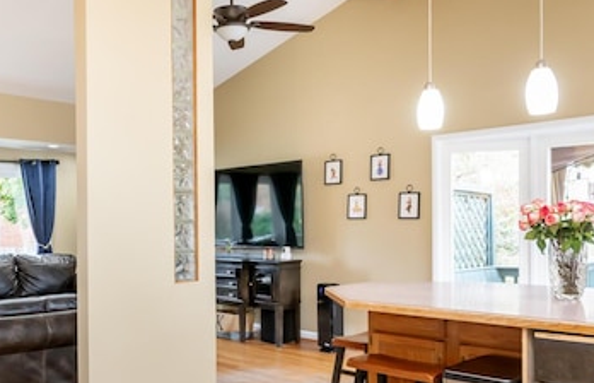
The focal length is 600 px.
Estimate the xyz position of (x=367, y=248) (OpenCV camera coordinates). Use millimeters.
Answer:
(668, 570, 6029)

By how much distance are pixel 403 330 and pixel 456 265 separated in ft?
8.48

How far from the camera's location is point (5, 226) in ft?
23.3

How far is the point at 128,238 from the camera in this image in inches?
131

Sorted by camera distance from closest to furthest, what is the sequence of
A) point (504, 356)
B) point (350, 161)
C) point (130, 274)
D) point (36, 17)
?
point (504, 356), point (130, 274), point (36, 17), point (350, 161)

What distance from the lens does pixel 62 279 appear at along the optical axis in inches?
191

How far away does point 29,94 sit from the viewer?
6.65 metres

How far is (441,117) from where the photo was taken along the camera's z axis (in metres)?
3.09

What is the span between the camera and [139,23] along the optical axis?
349 centimetres

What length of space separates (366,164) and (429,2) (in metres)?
1.56

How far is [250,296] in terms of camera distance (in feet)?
20.8

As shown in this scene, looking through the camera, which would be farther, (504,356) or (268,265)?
(268,265)

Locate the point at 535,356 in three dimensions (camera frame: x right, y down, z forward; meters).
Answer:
(0.86, 0.61, 2.35)

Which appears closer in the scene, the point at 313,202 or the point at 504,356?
the point at 504,356

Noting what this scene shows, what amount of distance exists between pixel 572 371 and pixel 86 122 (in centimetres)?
252

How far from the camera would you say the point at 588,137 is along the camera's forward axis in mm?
5116

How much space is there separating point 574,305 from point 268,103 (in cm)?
476

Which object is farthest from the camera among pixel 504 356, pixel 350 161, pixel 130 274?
pixel 350 161

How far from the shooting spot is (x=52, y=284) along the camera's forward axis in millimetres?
4793

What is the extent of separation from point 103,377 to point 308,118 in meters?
4.05

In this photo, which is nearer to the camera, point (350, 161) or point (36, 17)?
point (36, 17)

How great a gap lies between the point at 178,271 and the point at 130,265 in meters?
0.40

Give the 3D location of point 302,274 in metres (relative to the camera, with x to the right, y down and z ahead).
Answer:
(0.04, 0.90, 6.50)
